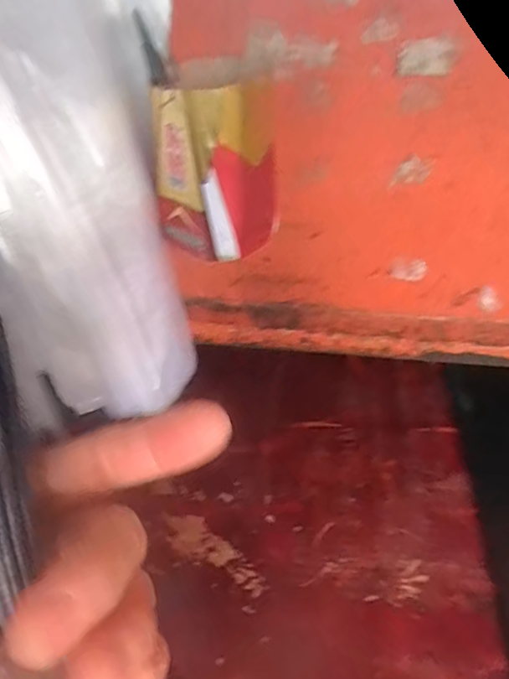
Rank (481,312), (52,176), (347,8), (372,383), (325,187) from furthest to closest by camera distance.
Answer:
(372,383)
(481,312)
(325,187)
(347,8)
(52,176)

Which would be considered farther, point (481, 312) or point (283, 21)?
point (481, 312)

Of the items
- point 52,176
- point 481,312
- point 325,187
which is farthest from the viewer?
point 481,312

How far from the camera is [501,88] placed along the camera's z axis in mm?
318

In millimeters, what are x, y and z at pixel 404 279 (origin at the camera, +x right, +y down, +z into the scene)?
(116, -46, 406)

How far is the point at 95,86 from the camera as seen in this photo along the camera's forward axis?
28.9 cm

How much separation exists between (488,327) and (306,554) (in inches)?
8.96

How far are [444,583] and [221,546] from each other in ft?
0.558

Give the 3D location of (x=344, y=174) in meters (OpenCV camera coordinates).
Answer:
(0.061, -0.112, 0.360)

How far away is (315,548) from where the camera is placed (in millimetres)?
415

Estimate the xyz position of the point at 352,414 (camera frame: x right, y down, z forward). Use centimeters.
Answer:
(9.6, 7.4, 52.2)

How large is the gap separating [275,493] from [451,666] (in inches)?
6.87

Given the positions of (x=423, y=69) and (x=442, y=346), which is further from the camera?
(x=442, y=346)

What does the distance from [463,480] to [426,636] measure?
14.4cm

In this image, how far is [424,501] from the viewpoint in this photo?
17.63 inches

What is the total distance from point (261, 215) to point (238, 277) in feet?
0.334

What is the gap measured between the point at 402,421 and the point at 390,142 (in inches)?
11.01

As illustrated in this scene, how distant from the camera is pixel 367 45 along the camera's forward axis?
12.24 inches

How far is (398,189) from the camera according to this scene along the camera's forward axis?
1.185 ft

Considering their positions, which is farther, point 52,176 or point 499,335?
point 499,335

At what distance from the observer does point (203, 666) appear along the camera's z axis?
0.346 m

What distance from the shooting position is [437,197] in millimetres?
363

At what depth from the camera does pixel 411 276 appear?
404mm
